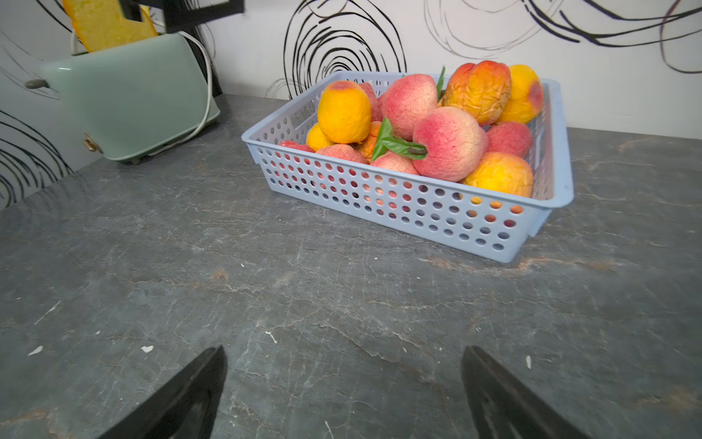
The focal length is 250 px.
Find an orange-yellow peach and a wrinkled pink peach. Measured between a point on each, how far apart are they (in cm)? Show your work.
Orange-yellow peach: at (479, 87), depth ≈ 26.5 cm
Wrinkled pink peach: at (449, 131), depth ≈ 22.0 cm
Offset in the image plane ≈ 7.8 cm
Depth offset = 26.5 − 22.0 = 4.5 cm
Total distance = √(offset in the image plane² + depth offset²) = √(7.8² + 4.5²) = 9.0 cm
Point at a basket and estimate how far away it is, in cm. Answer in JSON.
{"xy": [481, 221], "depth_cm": 22.0}
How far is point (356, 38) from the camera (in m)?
0.513
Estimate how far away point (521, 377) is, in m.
0.178
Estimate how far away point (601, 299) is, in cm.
20.9
